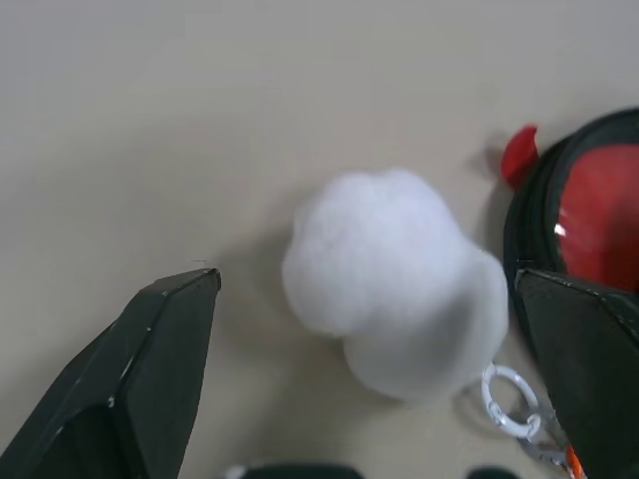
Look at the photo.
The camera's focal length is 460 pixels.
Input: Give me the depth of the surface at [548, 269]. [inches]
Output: 5.6 in.
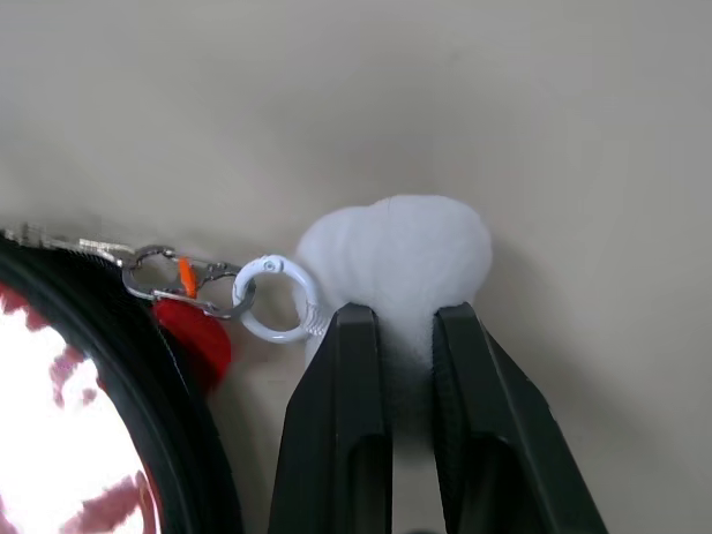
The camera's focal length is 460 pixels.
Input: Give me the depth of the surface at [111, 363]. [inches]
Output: 4.1 in.
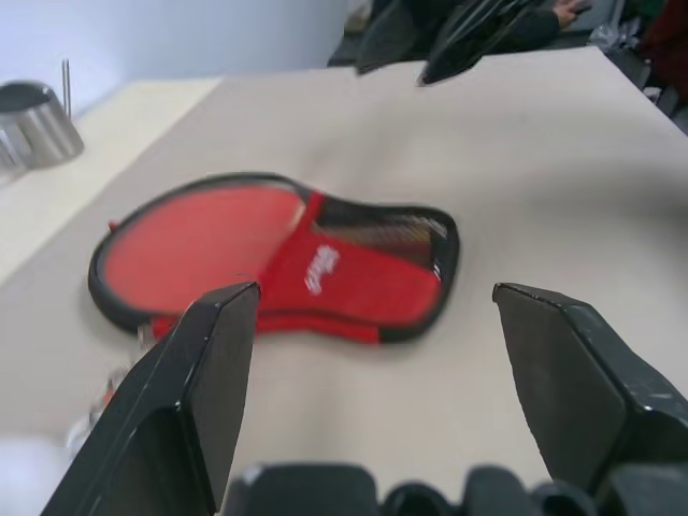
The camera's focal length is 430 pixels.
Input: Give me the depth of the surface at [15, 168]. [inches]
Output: 24.1 in.
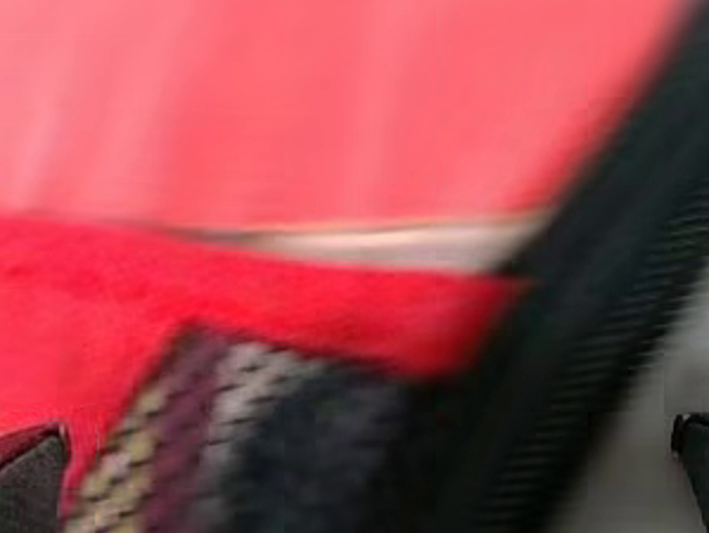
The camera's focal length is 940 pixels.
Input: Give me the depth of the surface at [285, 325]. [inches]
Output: 4.2 in.
